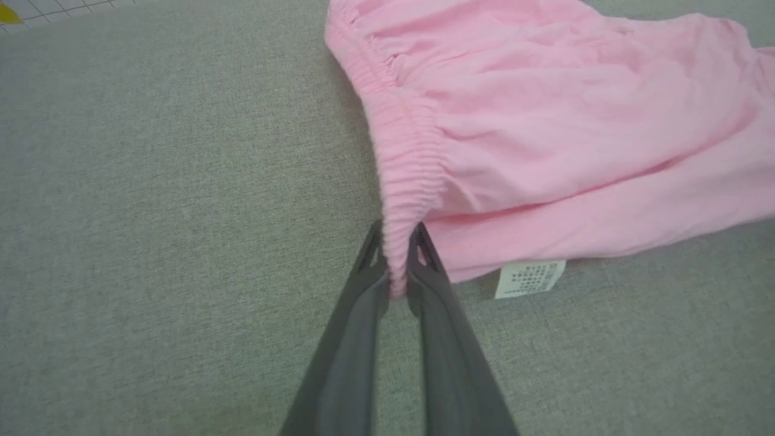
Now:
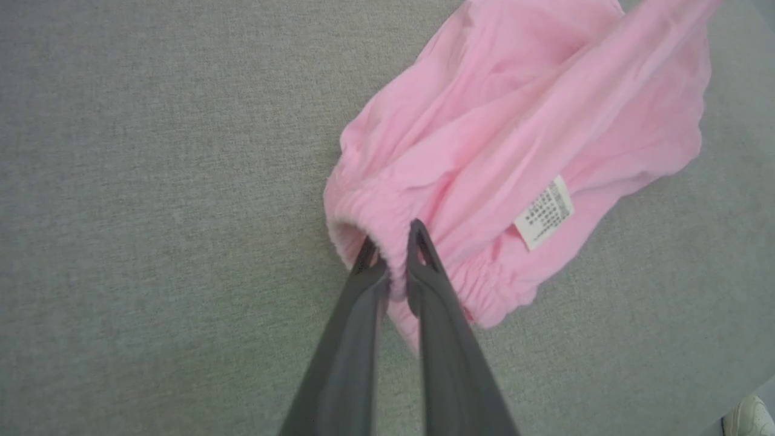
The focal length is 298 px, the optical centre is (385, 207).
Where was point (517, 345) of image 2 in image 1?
[541, 339]
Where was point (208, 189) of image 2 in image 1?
[215, 190]
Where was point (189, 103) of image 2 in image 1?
[205, 123]
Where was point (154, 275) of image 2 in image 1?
[163, 266]
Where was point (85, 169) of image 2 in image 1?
[119, 181]
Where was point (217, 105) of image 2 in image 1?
[227, 121]
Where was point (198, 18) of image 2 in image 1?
[217, 59]
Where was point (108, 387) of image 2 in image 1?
[114, 372]
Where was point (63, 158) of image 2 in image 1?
[104, 174]
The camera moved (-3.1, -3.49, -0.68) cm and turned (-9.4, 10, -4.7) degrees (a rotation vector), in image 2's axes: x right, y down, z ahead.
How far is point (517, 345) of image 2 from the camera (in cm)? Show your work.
Same point in image 1: (541, 339)
Lens distortion: small
With the camera's turn undone = (541, 339) rotated by (9.4, -10, 4.7) degrees = (465, 286)
Disparity in y = 286 - 345 = -59 px
Pixels from centre = 286 - 207 = 79 px
Depth = (focal length * move down - pixels from centre * move ahead) / disparity = (298 * (-3.49) - 79 * (-0.68)) / (-59) = (-1040.02 - (-53.72)) / (-59) = -986.3 / (-59) = 16.7 cm
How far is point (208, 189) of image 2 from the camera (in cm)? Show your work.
Same point in image 1: (215, 190)
Lens distortion: small
With the camera's turn undone = (215, 190) rotated by (9.4, -10, 4.7) degrees = (135, 116)
Disparity in x = 135 - 208 = -73 px
Pixels from centre = 135 - 385 = -250 px
Depth = (focal length * move right - pixels from centre * move ahead) / disparity = (298 * (-3.1) - (-250) * (-0.68)) / (-73) = (-923.8 - 170) / (-73) = -1093.8 / (-73) = 15.0 cm
